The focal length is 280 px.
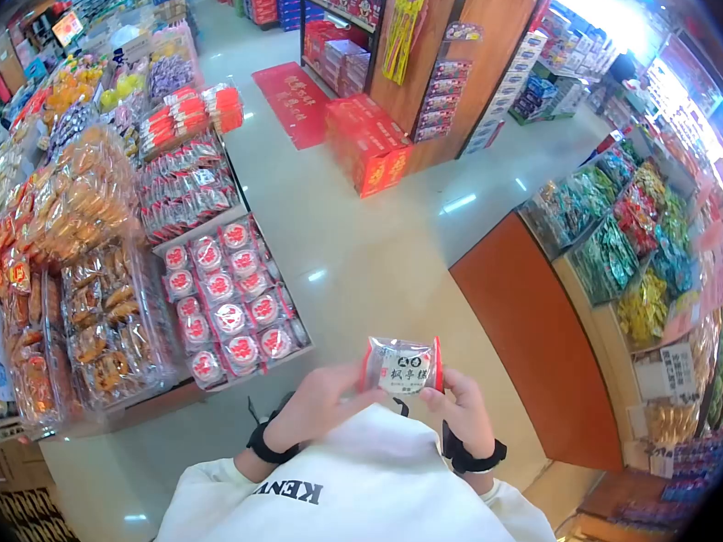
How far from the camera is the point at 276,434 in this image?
260mm

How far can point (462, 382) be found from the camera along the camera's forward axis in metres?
0.29

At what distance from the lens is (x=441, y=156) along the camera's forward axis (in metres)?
1.90

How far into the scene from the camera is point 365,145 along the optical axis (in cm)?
145.4

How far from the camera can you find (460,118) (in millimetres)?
1658

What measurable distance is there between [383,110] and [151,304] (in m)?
1.71

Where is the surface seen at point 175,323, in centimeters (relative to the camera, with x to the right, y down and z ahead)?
(-42.1, 12.2, 53.3)

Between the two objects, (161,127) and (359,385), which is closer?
(359,385)

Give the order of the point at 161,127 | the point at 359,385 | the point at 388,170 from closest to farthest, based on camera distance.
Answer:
the point at 359,385
the point at 161,127
the point at 388,170

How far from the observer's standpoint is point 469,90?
143.4 centimetres

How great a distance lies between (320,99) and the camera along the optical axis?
2.12 m

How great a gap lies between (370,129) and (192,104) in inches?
41.02

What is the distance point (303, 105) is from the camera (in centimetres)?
209.6

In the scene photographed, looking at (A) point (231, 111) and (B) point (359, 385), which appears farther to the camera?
(A) point (231, 111)

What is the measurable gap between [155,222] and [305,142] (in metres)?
1.71

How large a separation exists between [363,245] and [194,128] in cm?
174.9

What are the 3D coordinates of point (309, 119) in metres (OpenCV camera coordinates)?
(-0.415, -1.239, 2.039)

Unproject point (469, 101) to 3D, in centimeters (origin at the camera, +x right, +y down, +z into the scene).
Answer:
(71.4, -109.2, 148.9)

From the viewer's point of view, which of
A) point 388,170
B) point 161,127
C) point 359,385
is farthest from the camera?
point 388,170

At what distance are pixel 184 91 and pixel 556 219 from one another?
146.8 cm

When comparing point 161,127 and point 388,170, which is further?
point 388,170

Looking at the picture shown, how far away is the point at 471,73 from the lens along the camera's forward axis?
4.476 feet

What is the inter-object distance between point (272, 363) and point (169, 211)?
42.4cm
